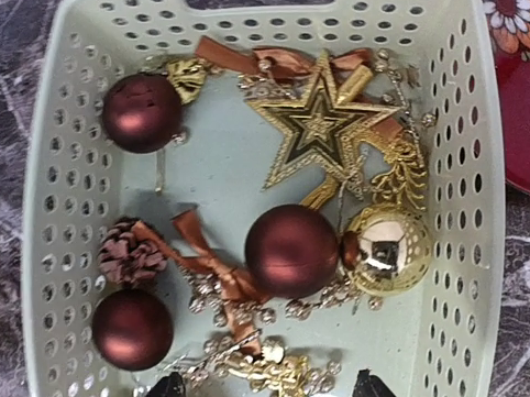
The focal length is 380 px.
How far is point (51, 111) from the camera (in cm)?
16.1
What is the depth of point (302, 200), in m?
0.214
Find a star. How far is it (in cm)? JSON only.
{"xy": [320, 127], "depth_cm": 21.3}
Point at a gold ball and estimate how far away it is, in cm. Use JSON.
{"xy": [394, 236], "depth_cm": 17.5}
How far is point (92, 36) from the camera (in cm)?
18.3
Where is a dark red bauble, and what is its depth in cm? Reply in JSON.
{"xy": [291, 247], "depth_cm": 17.8}
